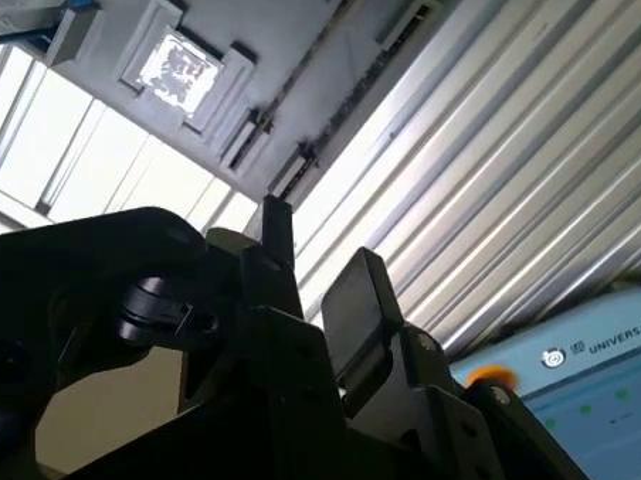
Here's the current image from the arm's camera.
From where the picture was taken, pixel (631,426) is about 43.4 centimetres away.
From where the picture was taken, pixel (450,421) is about 8.9 centimetres away.
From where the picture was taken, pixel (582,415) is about 42.8 centimetres away.
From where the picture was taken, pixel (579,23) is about 33.5 centimetres away.
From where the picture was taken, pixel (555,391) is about 41.7 centimetres away.
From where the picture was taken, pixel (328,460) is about 6.9 centimetres away.
